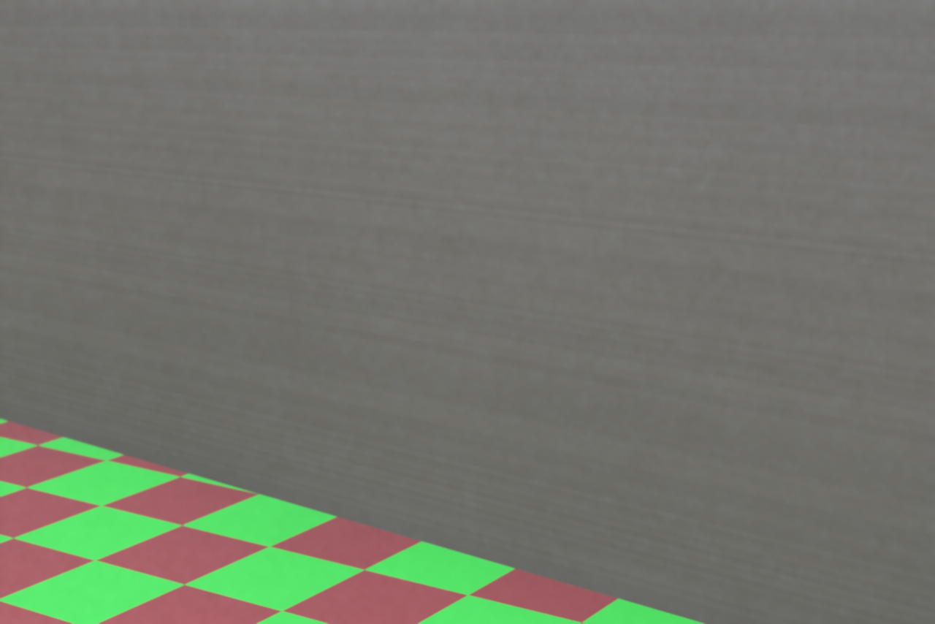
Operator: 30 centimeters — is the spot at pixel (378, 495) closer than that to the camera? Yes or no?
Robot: Yes
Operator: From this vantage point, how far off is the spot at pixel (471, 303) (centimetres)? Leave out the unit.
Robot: 21.1
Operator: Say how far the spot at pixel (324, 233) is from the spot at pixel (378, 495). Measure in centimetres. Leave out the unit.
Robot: 3.8
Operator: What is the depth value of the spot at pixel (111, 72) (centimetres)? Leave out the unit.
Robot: 25.3
